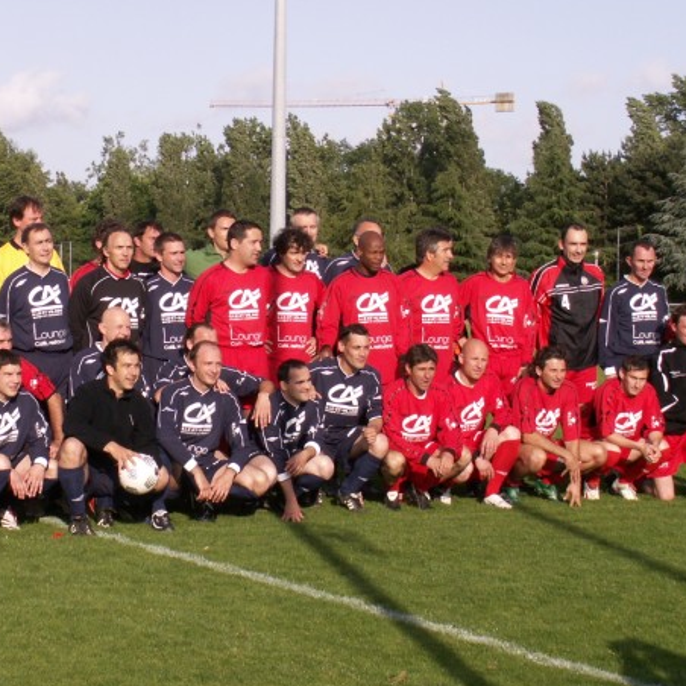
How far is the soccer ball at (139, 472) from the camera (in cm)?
770.3
